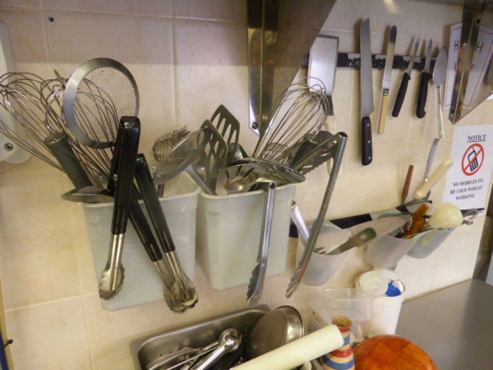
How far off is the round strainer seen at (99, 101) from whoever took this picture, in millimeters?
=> 726 millimeters
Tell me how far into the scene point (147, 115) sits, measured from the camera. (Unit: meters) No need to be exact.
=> 0.86 meters
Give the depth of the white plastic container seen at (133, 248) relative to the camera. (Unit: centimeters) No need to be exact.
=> 77 centimeters
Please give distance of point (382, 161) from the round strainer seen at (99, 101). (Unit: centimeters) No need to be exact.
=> 71 centimeters
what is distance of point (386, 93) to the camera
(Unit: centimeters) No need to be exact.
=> 106 centimeters
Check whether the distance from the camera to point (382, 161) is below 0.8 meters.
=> no
